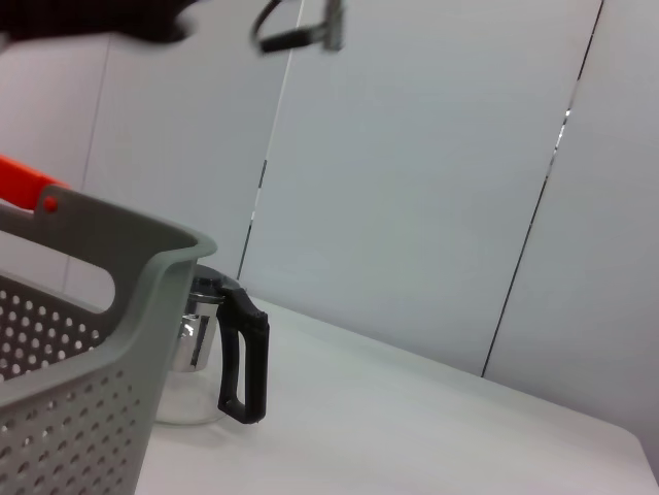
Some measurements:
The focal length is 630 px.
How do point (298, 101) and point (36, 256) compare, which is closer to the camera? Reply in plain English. Measured from the camera, the closer of point (298, 101) and point (36, 256) is point (36, 256).
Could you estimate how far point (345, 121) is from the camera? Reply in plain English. Along the camera's viewing axis, point (345, 121) is 34.8 inches out.
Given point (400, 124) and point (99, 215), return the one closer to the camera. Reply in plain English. In the comparison between point (400, 124) and point (99, 215), the closer to the camera is point (99, 215).
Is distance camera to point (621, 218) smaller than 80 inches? Yes
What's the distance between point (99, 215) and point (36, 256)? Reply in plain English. Measured point to point, point (99, 215) and point (36, 256) are 9.4 inches apart.
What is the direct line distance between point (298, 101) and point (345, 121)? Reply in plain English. Point (345, 121) lies at a distance from point (298, 101) of about 2.9 inches.
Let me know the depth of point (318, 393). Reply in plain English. Along the camera's viewing axis, point (318, 393) is 25.7 inches out.
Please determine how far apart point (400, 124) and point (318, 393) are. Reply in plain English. distance from point (400, 124) to point (318, 393) is roughly 15.9 inches
